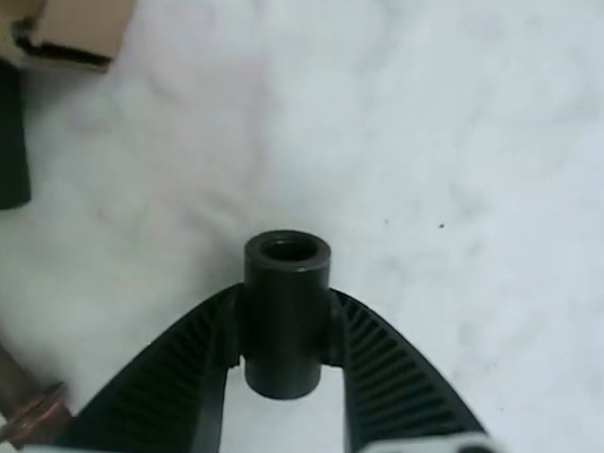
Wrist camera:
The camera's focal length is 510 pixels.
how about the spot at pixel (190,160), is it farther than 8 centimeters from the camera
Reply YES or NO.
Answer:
YES.
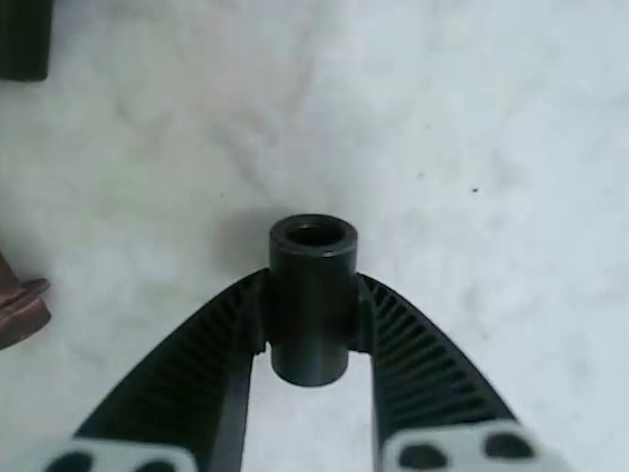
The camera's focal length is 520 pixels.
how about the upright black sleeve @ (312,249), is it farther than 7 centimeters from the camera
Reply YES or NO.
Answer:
YES.
